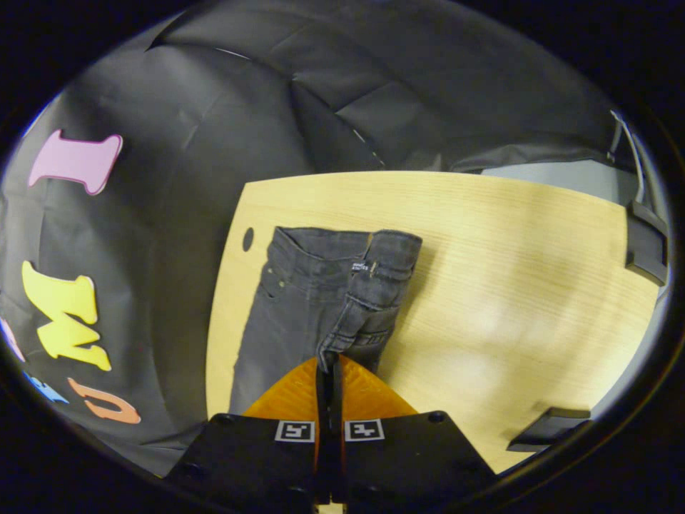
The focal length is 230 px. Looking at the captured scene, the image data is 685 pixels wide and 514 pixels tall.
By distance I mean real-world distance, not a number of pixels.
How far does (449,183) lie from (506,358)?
0.183 meters

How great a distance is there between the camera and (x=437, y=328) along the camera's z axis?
179 mm

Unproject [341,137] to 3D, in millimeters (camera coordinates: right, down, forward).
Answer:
(4, -490, 723)

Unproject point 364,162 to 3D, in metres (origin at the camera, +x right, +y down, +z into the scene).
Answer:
(0.096, -0.432, 0.849)

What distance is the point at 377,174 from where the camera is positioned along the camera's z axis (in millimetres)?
248

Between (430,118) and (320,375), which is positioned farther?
(430,118)

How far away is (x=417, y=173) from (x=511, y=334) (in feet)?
0.638

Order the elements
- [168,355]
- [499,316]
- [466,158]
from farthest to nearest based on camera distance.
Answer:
[466,158] > [168,355] > [499,316]

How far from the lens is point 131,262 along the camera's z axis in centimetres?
38.0

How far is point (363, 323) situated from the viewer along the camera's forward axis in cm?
14.7

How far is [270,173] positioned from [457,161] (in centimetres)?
72.9

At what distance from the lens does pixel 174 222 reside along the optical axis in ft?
1.506

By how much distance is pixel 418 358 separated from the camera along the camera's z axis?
0.182m

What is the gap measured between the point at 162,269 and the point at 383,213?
0.552 metres

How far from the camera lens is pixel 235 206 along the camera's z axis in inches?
22.77

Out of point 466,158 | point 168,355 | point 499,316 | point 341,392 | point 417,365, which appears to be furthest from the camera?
point 466,158

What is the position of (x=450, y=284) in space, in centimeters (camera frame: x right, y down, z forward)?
(9.3, 2.6, 17.9)

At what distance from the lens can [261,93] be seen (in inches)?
18.59

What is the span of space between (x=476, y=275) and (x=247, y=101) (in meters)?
0.706

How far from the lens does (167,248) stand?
454 mm

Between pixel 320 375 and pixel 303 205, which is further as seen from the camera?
pixel 303 205

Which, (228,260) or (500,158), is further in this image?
(500,158)

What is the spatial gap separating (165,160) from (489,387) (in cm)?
74.8
